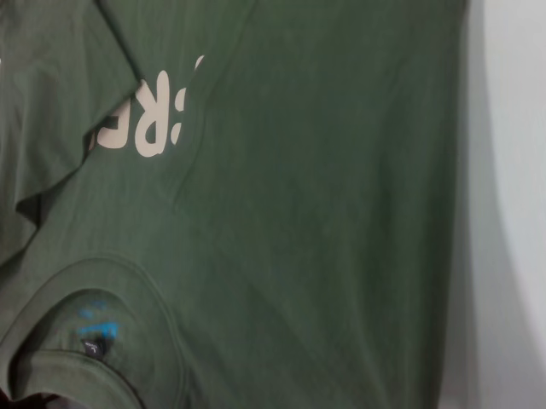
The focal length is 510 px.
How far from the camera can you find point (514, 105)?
0.183m

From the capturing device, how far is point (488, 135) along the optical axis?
0.622 feet

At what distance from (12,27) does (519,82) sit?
1.348ft

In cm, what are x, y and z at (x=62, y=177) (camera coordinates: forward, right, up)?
(39.0, -16.1, 2.2)

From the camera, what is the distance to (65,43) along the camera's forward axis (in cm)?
38.7

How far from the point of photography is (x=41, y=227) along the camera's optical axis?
1.375 ft

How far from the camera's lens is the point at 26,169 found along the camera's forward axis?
399mm

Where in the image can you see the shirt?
[323,214]

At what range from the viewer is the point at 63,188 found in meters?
0.398

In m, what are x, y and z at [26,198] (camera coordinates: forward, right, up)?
(0.409, -0.198, 0.006)

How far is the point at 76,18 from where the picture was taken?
0.378 m

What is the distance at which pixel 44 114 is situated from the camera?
39.3cm

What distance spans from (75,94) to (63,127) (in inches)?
1.09
